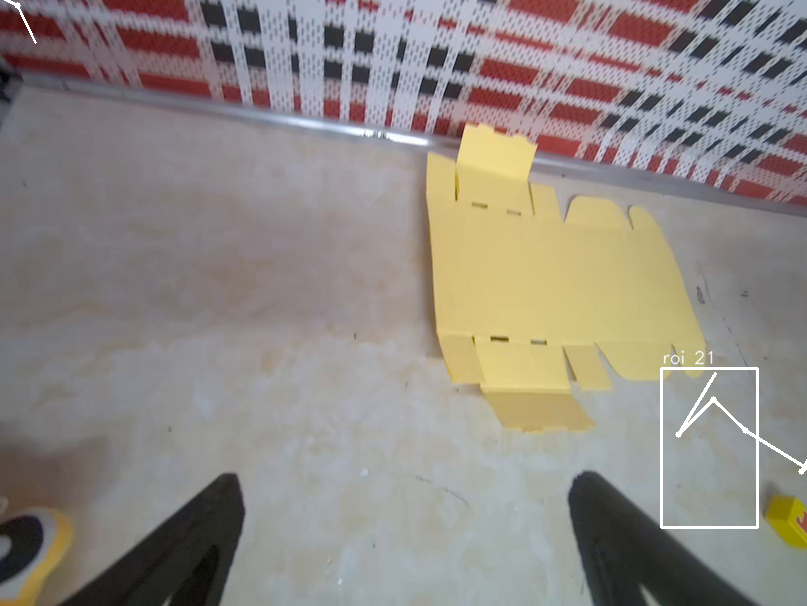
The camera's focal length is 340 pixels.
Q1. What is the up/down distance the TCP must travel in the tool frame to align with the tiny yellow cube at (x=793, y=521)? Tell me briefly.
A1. About 8.7 inches down.

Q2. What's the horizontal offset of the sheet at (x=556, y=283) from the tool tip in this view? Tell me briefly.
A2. About 6.6 inches to the right, I think.

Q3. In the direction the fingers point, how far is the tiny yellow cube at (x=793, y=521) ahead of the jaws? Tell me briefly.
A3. About 5.0 inches, forward only.

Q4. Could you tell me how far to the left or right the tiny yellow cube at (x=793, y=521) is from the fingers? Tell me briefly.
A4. Roughly 13.9 inches to the right.

